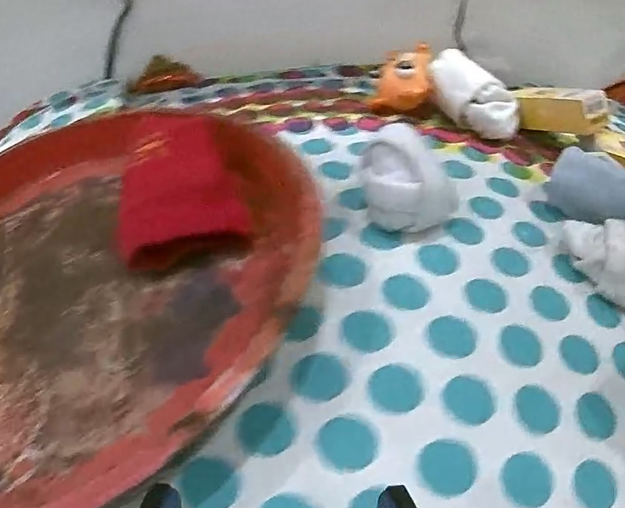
Between point (371, 489) and point (617, 299), the object deeper in the scene is point (617, 299).
The distance from point (397, 304) to point (617, 299) is 13.2 cm.
The distance separating point (578, 489) and point (77, 323) is roughly 25.1 cm.
Between point (361, 479) and point (397, 304), the one lying at greater depth is point (397, 304).
Relative to the camera, point (578, 489) sits at a depth of 14.4 cm.
When point (268, 171) and point (77, 323) are compared by distance to the camera, the closer is point (77, 323).
The estimated distance from point (361, 479) to point (268, 171) is 18.1 cm.
